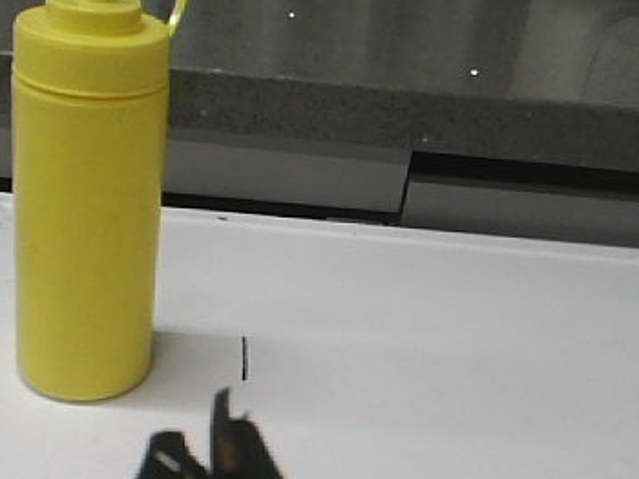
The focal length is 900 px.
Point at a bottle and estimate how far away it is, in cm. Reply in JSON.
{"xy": [92, 55], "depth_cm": 32.8}
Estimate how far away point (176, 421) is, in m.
0.399
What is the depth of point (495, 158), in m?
0.561
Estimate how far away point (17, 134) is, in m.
0.350
